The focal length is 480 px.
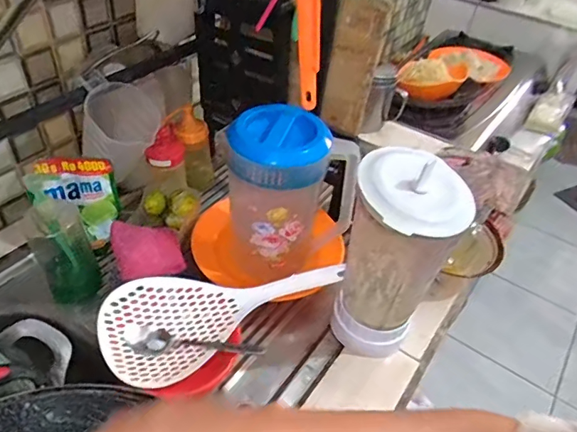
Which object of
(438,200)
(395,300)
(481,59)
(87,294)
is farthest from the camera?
(481,59)

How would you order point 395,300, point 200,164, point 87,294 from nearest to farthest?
1. point 395,300
2. point 87,294
3. point 200,164

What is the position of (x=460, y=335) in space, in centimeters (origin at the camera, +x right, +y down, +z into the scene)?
(64.1, 44.8, 182.2)

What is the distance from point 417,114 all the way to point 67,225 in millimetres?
934

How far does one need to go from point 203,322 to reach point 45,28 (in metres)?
0.436

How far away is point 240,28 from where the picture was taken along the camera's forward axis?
2.220ft

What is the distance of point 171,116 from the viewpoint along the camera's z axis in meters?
0.728

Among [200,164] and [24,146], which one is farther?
[200,164]

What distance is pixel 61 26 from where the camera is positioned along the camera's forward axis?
628 millimetres

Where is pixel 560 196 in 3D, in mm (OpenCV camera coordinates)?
(1243, -90, 2260)

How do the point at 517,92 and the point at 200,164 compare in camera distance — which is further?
the point at 517,92

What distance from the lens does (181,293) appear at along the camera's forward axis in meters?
0.581

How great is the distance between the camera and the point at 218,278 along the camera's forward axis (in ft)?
2.137

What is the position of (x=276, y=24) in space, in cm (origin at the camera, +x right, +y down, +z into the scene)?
(-1.7, -25.5, 63.4)

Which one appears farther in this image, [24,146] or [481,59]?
[481,59]

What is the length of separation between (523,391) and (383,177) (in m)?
1.341

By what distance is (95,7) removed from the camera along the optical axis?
25.85 inches

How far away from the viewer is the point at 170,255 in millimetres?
617

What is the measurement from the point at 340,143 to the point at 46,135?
1.412 ft

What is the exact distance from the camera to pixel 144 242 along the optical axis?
61.5 centimetres

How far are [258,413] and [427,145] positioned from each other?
2.440ft

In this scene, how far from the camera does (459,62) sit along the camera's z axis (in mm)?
1309

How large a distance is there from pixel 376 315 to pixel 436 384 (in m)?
1.159
